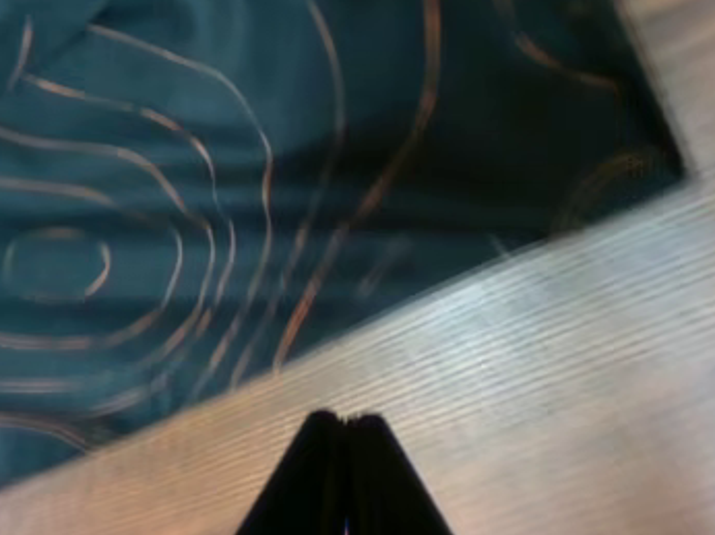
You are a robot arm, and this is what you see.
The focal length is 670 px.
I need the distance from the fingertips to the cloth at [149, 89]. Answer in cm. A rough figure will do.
10
